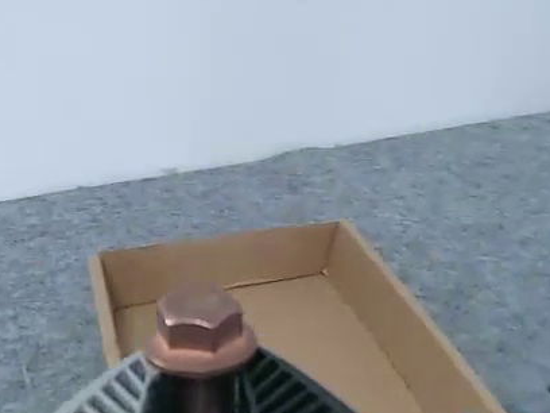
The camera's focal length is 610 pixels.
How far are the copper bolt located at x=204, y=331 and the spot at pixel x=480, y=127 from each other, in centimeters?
I get 55.2 cm.
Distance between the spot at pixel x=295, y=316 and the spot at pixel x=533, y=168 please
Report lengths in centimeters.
It's about 30.5 cm.
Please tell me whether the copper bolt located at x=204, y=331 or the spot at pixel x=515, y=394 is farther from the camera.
Farther: the spot at pixel x=515, y=394
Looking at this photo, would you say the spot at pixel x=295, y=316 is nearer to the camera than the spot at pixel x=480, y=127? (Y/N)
Y
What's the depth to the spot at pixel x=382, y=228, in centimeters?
Roughly 44.0 cm from the viewpoint.
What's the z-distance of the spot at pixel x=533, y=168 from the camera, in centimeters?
About 54.5 cm.
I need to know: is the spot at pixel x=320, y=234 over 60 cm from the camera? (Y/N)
N
